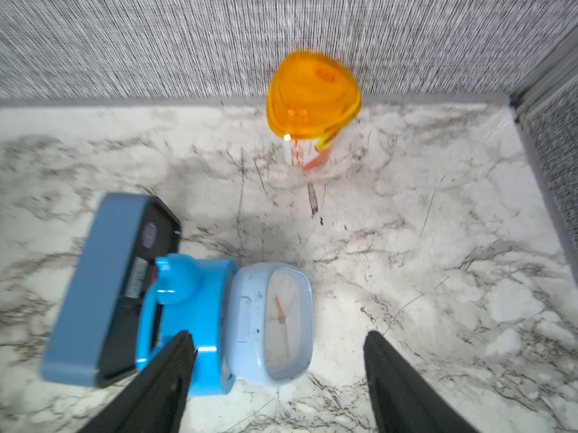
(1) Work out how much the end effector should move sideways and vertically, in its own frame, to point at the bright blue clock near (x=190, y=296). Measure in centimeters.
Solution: 6.9 cm to the left; 4.5 cm down
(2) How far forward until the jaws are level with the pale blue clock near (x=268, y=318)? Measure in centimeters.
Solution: Approximately 7.8 cm
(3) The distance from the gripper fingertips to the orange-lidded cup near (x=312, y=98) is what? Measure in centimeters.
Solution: Approximately 21.5 cm
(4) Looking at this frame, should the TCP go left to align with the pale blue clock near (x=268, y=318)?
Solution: Yes
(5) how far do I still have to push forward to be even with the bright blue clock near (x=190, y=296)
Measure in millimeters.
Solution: Approximately 73 mm
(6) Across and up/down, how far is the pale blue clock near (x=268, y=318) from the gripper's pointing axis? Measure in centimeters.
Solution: 1.2 cm to the left; 7.3 cm down
